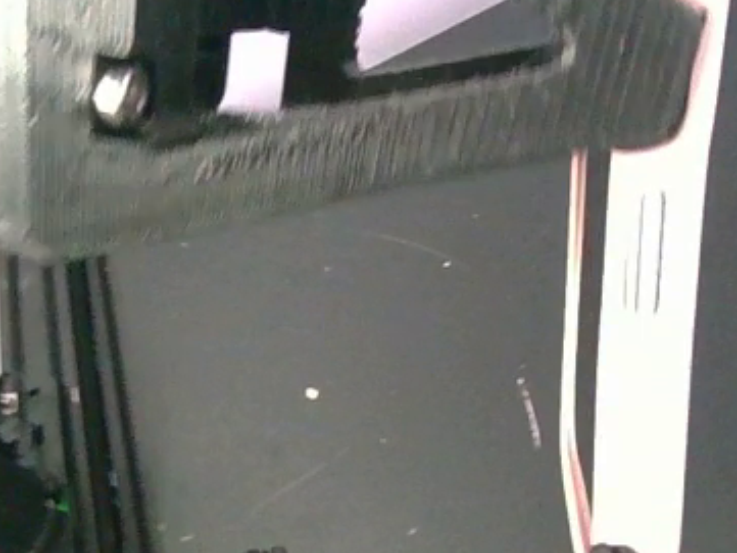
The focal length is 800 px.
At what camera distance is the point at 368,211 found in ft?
1.778

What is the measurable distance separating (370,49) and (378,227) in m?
0.213

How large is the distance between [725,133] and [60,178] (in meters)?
0.464

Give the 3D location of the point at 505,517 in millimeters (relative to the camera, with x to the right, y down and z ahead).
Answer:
(69, 121, 393)

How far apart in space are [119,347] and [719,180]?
0.400m

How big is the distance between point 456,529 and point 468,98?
0.338 m

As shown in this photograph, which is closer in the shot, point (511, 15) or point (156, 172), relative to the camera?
point (156, 172)

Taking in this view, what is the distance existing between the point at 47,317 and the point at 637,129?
0.557m

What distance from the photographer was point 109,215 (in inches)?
3.80

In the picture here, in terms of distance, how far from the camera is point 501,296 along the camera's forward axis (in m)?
0.466

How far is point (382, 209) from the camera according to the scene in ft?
1.767

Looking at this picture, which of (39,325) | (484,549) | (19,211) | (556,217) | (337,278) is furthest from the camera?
(39,325)

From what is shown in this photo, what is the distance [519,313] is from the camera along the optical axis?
0.456m

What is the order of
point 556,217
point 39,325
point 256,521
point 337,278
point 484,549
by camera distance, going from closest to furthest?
point 484,549 → point 256,521 → point 556,217 → point 337,278 → point 39,325

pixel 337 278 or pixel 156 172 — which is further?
pixel 337 278

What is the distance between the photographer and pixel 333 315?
503 mm

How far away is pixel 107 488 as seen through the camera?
48.7 centimetres

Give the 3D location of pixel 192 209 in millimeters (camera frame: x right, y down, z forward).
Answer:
(-21, -8, 98)

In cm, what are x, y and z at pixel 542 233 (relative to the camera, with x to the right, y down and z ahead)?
(10.6, -2.6, 48.2)

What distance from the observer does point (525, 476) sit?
40.1 cm

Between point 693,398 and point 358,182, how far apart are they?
1.132 feet

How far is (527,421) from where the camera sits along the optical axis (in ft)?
1.368

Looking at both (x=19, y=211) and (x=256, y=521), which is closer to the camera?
(x=19, y=211)
